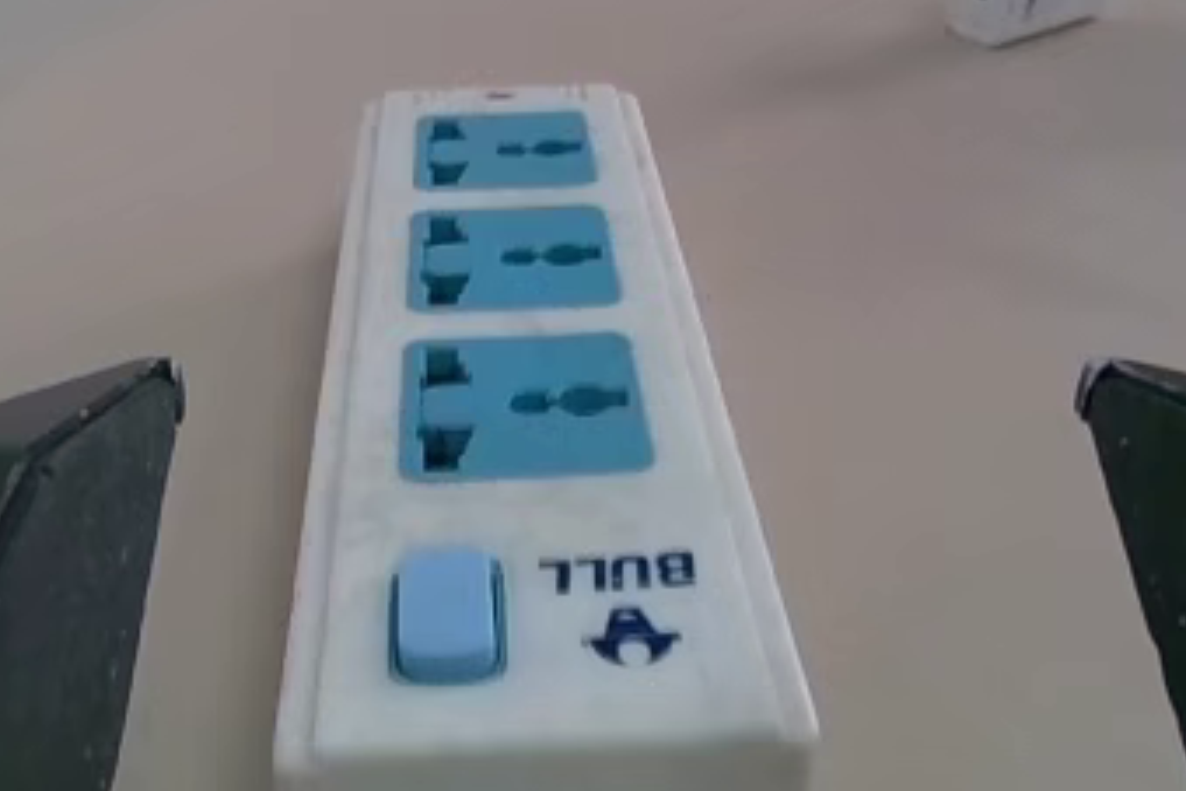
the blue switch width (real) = 1.2 centimetres
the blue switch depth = 14.7 centimetres
